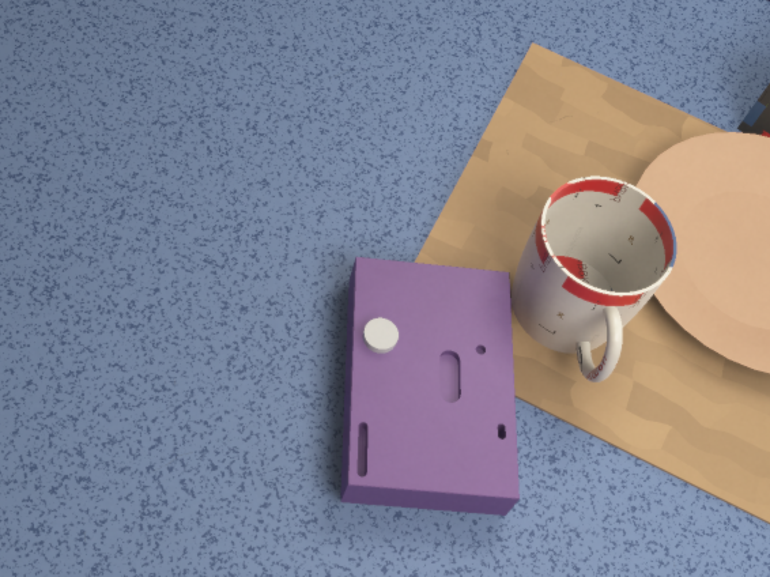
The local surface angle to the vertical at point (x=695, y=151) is 68°.
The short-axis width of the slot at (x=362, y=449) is 0.6 centimeters.
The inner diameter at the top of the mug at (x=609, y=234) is 8.9 centimeters.
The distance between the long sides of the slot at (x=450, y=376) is 1.4 centimeters.
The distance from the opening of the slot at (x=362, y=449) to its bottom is 0.9 centimeters.
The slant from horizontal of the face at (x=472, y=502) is 90°.
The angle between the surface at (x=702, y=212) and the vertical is 90°.
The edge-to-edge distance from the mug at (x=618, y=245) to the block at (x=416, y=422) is 0.6 centimeters.
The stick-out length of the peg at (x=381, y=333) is 0.6 centimeters.
